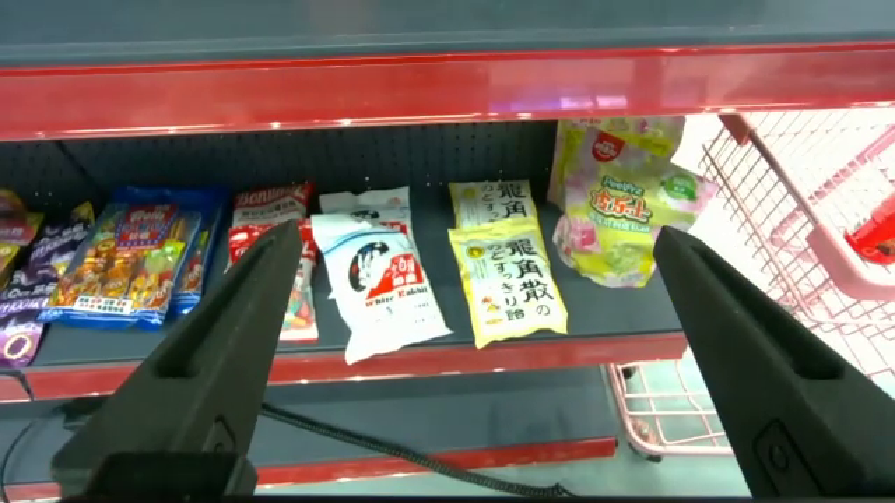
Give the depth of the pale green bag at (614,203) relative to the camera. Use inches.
21.9 inches
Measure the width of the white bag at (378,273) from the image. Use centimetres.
11.9 centimetres
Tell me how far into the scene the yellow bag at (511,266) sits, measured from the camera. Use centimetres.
62.3 centimetres
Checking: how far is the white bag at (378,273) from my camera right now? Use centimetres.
58.0 centimetres
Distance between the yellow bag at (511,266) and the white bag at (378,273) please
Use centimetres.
17.9 centimetres
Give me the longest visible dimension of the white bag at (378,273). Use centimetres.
17.6 centimetres
